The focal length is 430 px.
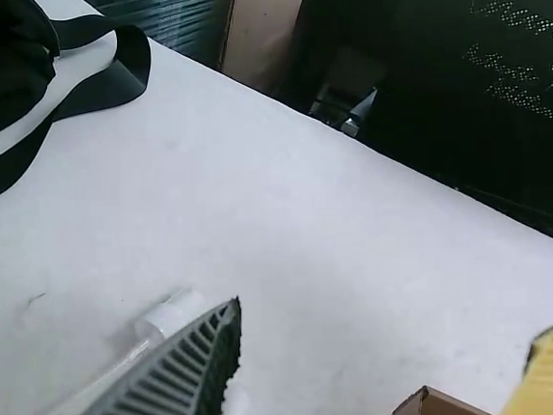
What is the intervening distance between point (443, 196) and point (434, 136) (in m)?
0.219

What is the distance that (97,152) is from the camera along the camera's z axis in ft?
1.128

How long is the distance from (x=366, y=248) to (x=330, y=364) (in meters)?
0.116

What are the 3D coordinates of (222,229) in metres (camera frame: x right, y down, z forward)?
(-0.040, 0.016, 0.324)

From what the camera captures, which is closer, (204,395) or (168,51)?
(204,395)

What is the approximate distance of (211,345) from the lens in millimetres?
97

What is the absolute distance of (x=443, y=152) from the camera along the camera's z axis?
2.121 ft

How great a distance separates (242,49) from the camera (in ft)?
3.516

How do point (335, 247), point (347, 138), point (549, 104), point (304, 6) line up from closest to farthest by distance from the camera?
1. point (335, 247)
2. point (347, 138)
3. point (549, 104)
4. point (304, 6)

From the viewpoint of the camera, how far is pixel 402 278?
34.5 cm

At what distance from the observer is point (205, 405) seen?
0.283 ft

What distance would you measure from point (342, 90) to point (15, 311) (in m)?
1.538

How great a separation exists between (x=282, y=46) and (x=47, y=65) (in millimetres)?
1002

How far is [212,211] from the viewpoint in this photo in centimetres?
33.4

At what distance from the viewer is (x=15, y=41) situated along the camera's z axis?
33.1 cm

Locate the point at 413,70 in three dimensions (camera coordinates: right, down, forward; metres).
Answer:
(0.191, -0.190, 0.613)

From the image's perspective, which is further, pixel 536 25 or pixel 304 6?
pixel 304 6

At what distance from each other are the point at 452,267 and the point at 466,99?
313mm

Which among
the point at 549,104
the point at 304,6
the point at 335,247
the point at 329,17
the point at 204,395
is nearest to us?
the point at 204,395

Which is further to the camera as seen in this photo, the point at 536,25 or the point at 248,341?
the point at 536,25

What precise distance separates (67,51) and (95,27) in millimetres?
38

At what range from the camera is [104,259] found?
275mm

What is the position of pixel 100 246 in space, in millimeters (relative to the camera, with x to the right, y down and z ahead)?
(-113, 25, 281)
